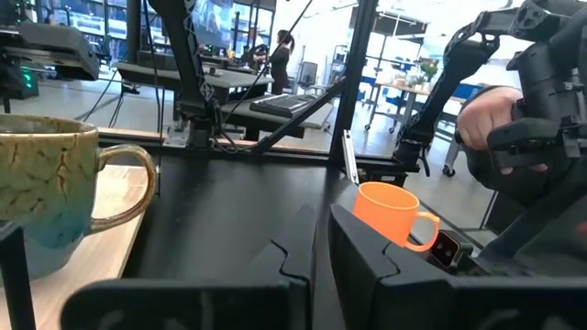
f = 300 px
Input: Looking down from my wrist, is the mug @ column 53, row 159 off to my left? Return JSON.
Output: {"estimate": true}
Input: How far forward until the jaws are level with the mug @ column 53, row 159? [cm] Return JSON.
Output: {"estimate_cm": 8.3}
